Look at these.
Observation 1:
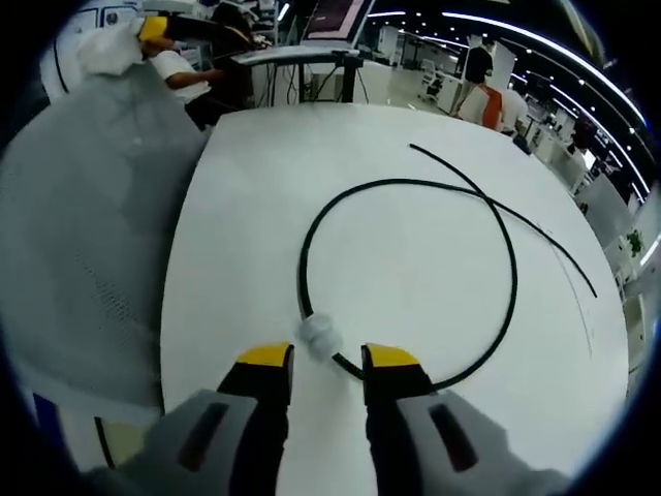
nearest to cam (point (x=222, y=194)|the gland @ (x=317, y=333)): the gland @ (x=317, y=333)
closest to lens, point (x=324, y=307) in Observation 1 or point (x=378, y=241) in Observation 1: point (x=324, y=307) in Observation 1
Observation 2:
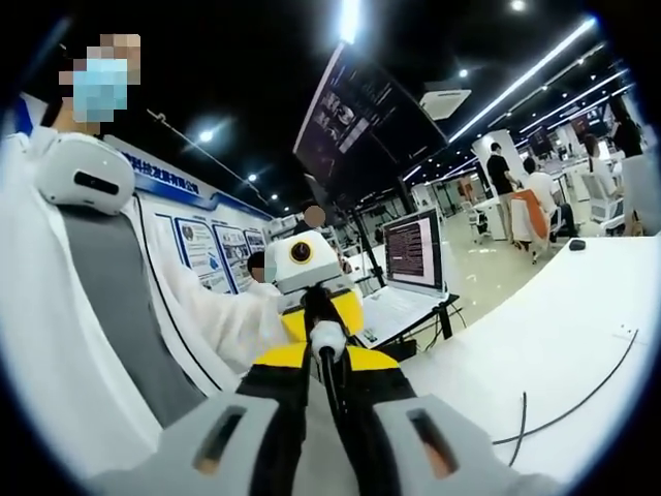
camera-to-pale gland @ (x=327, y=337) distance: 11.7 centimetres
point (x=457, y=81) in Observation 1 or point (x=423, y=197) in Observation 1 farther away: point (x=457, y=81) in Observation 1
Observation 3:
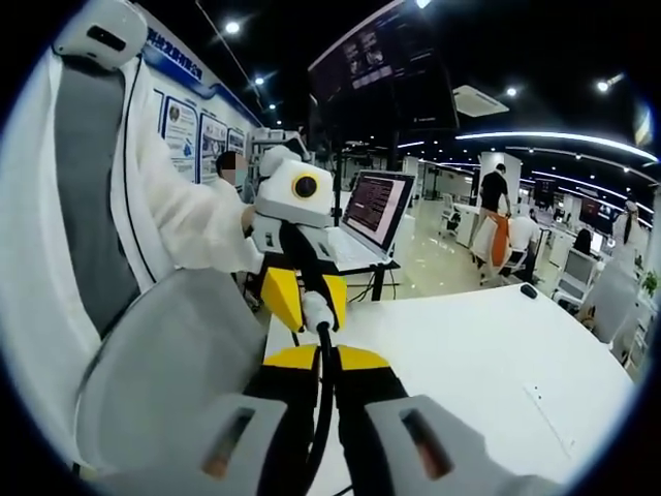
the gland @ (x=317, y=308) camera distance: 14.3 centimetres
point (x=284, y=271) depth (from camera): 16.1 centimetres
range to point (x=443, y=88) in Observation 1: 271.0 centimetres
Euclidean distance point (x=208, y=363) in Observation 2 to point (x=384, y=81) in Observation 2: 60.9 centimetres
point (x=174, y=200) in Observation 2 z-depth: 183.8 centimetres
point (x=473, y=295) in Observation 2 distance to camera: 210.0 centimetres
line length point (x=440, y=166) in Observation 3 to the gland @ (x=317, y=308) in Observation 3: 599.8 centimetres
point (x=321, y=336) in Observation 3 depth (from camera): 12.6 centimetres
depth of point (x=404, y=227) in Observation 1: 22.2 centimetres
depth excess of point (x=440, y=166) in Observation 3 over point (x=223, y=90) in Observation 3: 274.4 centimetres
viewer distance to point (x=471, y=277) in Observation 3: 250.2 centimetres
